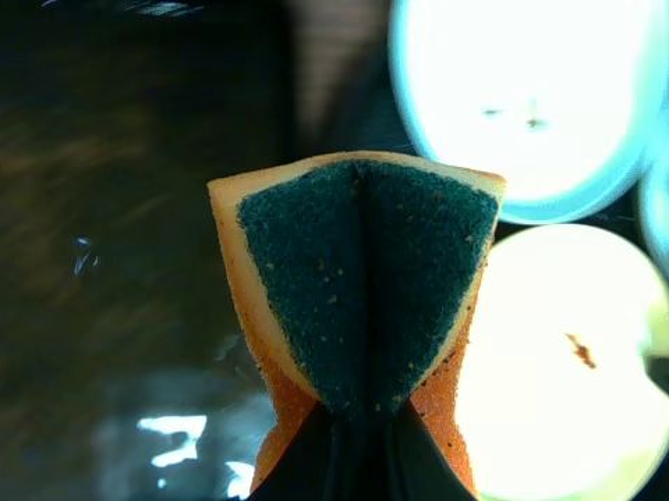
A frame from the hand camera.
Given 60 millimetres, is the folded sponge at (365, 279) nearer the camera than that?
nope

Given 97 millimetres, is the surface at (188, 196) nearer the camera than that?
nope

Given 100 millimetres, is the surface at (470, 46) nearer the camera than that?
nope

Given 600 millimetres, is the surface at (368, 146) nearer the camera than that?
yep

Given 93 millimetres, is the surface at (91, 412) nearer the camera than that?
nope

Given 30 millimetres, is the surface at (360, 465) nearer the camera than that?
nope

